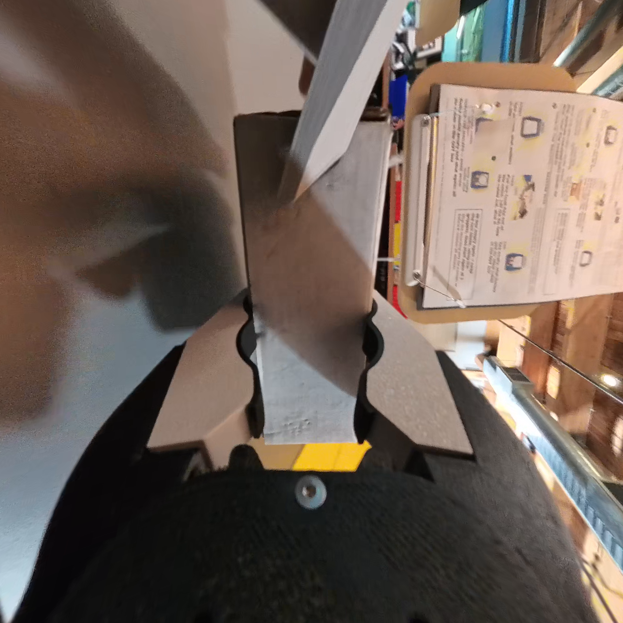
Query: How far does the camera sit from point <69, 8> in cm? Leave out the unit.
Result: 9.8
Query: Depth reading at point <266, 567> in cm? Leave out the unit.
Result: 4.1
Query: Give me the depth of point <535, 28>. Give it in cm. Leave out the unit.
Result: 443.9
Query: Find the distance between point <570, 71> and the camera. Give it in cm. Leave out the unit.
Result: 310.1
Query: Depth reading at point <123, 593> in cm? Leave out the unit.
Result: 3.9
Query: Work out how far point <423, 400> is from the camera's viewpoint. Give it in cm. Leave out the unit.
Result: 7.2
Query: Camera-to-point <197, 601> range in cm? Leave out the unit.
Result: 3.8
